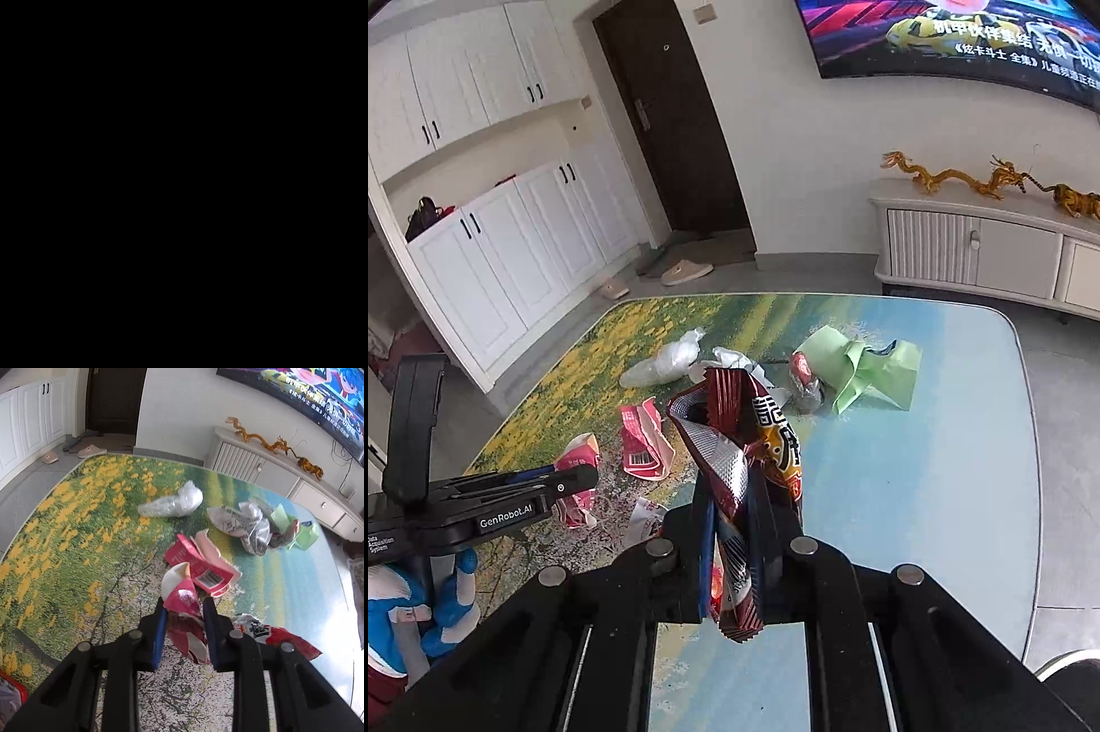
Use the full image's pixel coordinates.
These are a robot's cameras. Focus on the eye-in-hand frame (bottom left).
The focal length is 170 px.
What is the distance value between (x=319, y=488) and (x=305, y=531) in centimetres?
111.7

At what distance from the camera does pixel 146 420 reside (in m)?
1.038

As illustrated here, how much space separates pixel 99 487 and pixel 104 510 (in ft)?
0.206

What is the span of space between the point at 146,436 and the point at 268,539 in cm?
135.9

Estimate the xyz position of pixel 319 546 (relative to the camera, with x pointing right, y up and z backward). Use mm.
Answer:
(293, 11, -281)

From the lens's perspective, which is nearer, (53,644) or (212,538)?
(53,644)

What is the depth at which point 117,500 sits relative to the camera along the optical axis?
0.777ft

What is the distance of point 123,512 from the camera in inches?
8.85

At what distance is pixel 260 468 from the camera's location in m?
0.929

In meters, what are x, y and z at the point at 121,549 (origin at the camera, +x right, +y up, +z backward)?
(-0.069, 0.001, -0.190)

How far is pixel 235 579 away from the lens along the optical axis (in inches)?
6.79

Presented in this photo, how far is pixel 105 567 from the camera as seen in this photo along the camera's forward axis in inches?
6.78

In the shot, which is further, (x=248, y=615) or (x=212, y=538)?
(x=212, y=538)

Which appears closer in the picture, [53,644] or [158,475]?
[53,644]

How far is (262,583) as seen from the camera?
19.7 centimetres

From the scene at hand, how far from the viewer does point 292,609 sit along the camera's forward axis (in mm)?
182

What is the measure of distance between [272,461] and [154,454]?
0.907 m
